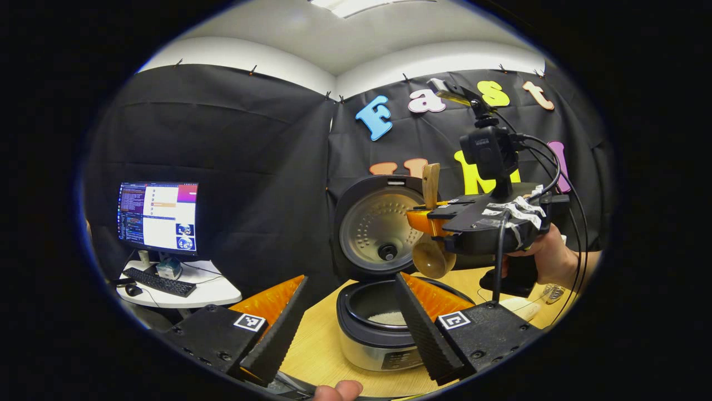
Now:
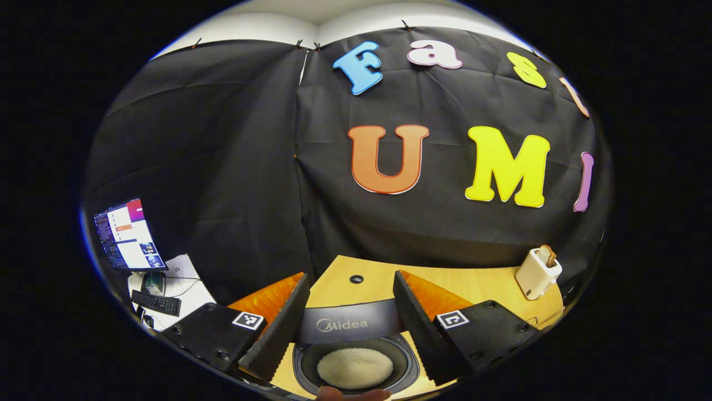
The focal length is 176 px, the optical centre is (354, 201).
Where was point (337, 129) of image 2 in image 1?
[361, 167]
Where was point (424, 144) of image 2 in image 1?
[424, 171]
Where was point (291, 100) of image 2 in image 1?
[324, 144]
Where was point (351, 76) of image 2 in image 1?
[370, 126]
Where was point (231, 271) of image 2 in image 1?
[252, 283]
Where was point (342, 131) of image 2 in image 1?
[365, 168]
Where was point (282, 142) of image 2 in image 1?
[316, 176]
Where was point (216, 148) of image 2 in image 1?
[265, 170]
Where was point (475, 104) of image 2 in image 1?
[456, 135]
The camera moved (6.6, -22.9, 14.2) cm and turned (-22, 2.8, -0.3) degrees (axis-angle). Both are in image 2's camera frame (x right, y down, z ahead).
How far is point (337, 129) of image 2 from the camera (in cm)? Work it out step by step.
Same point in image 1: (361, 167)
Lens distortion: too large to triangulate
Estimated depth ≈ 68.6 cm
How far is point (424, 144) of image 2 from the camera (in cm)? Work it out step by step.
Same point in image 1: (424, 171)
Lens distortion: too large to triangulate
Estimated depth ≈ 54.6 cm
